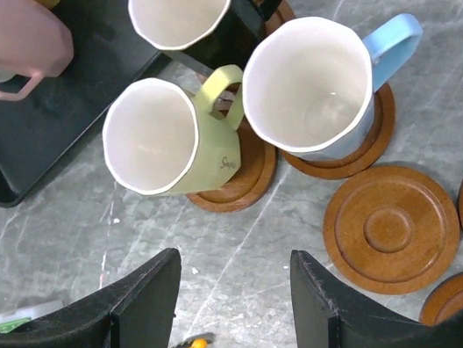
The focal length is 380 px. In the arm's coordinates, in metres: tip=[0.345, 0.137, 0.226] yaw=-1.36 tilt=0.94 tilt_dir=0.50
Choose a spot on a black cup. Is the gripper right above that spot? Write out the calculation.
Black cup: at (225, 47)
Going straight down, the gripper lands at: (328, 233)
Offset right in the image ≈ -0.059 m
Offset up in the image ≈ 0.140 m
Image right, in the arm's axes = (cos(yaw), sin(yaw)) = (cos(-1.36), sin(-1.36)) = (0.209, -0.978)
Image up, in the arm's axes = (-sin(yaw), cos(yaw)) = (0.978, 0.209)
Move = offset right × image right + offset up × image up = -0.059 × (0.209, -0.978) + 0.140 × (0.978, 0.209) = (0.125, 0.087) m
Goal = tip + move = (0.345, 0.137) + (0.125, 0.087) = (0.470, 0.224) m
Length of the move = √(0.125² + 0.087²) = 0.152 m
Lined up (within 0.02 m)? 0.152 ≥ 0.02, so no
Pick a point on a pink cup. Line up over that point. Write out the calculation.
Pink cup: at (3, 32)
Going straight down, the gripper lands at: (328, 233)
Offset right in the image ≈ -0.286 m
Offset up in the image ≈ 0.189 m
Image right, in the arm's axes = (cos(yaw), sin(yaw)) = (cos(-1.36), sin(-1.36)) = (0.209, -0.978)
Image up, in the arm's axes = (-sin(yaw), cos(yaw)) = (0.978, 0.209)
Move = offset right × image right + offset up × image up = -0.286 × (0.209, -0.978) + 0.189 × (0.978, 0.209) = (0.125, 0.319) m
Goal = tip + move = (0.345, 0.137) + (0.125, 0.319) = (0.470, 0.456) m
Length of the move = √(0.125² + 0.319²) = 0.343 m
Already lined up (within 0.02 m)? 0.343 ≥ 0.02, so no
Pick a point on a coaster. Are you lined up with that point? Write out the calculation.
Coaster: at (391, 224)
Going straight down, the gripper lands at: (328, 233)
Offset right in the image ≈ 0.053 m
Offset up in the image ≈ 0.008 m
Image right, in the arm's axes = (cos(yaw), sin(yaw)) = (cos(-1.36), sin(-1.36)) = (0.209, -0.978)
Image up, in the arm's axes = (-sin(yaw), cos(yaw)) = (0.978, 0.209)
Move = offset right × image right + offset up × image up = 0.053 × (0.209, -0.978) + 0.008 × (0.978, 0.209) = (0.019, -0.050) m
Goal = tip + move = (0.345, 0.137) + (0.019, -0.050) = (0.364, 0.087) m
Length of the move = √(0.019² + (-0.050)²) = 0.053 m
Lined up (within 0.02 m)? 0.053 ≥ 0.02, so no
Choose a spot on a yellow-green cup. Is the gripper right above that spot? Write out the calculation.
Yellow-green cup: at (172, 142)
Going straight down, the gripper lands at: (328, 233)
Offset right in the image ≈ -0.124 m
Offset up in the image ≈ 0.080 m
Image right, in the arm's axes = (cos(yaw), sin(yaw)) = (cos(-1.36), sin(-1.36)) = (0.209, -0.978)
Image up, in the arm's axes = (-sin(yaw), cos(yaw)) = (0.978, 0.209)
Move = offset right × image right + offset up × image up = -0.124 × (0.209, -0.978) + 0.080 × (0.978, 0.209) = (0.052, 0.138) m
Goal = tip + move = (0.345, 0.137) + (0.052, 0.138) = (0.397, 0.275) m
Length of the move = √(0.052² + 0.138²) = 0.147 m
Lined up (within 0.02 m)? 0.147 ≥ 0.02, so no
